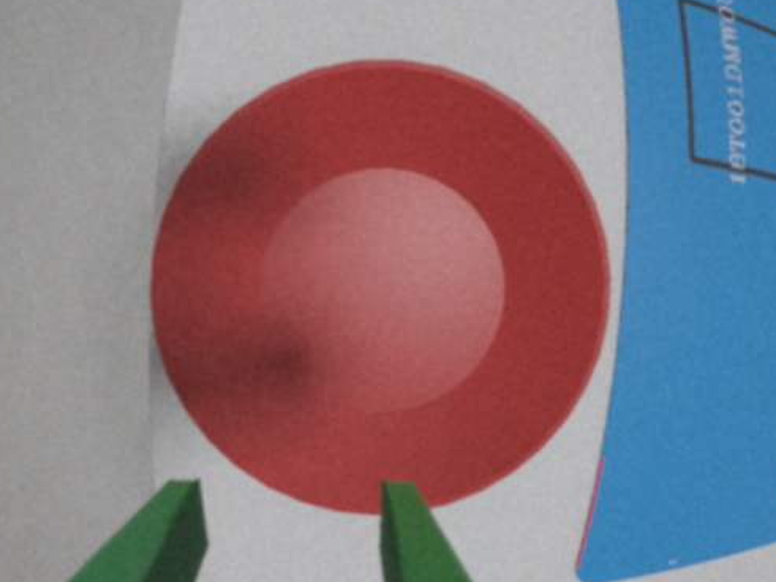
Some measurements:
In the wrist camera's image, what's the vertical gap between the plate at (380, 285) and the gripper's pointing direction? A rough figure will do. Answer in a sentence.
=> Aligning the fingers with the plate, as seen in the wrist camera, takes a vertical move of 0.04 m up.
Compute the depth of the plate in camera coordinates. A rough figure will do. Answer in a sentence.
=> The estimated depth of the plate from the camera is 0.19 m.
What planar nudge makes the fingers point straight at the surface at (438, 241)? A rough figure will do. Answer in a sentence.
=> Aiming the tool tip at the surface at (438, 241) without moving forward requires 0.05 m to the right and 0.05 m up.
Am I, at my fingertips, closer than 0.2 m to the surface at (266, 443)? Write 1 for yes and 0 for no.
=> 1
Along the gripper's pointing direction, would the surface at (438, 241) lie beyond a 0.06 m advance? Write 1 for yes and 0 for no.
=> 1
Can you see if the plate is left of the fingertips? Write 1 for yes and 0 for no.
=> 0
